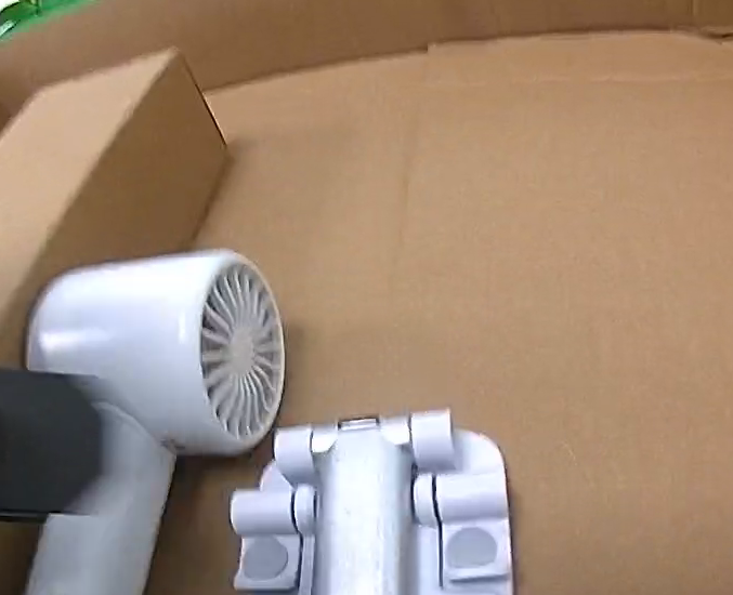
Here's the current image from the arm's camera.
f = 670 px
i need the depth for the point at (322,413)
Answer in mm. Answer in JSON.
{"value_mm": 193}
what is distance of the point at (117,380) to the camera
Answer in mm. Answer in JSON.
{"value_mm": 162}
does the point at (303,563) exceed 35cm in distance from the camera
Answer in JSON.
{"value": false}
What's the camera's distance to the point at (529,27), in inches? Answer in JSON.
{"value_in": 12.0}
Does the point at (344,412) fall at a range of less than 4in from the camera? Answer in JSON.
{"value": false}
